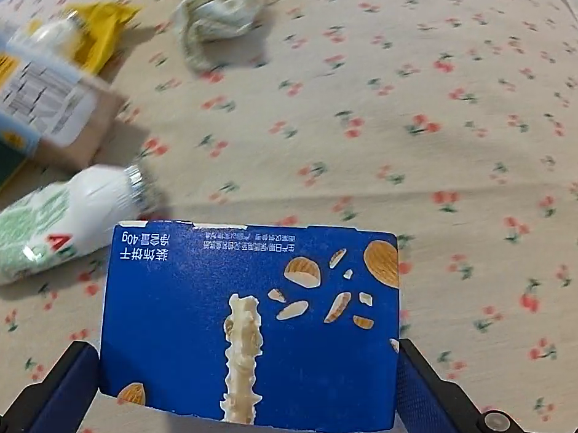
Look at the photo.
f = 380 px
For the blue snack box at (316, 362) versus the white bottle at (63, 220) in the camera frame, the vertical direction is down.
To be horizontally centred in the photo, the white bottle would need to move right.
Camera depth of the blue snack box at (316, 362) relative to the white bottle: closer.
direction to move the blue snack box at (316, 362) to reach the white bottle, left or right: left
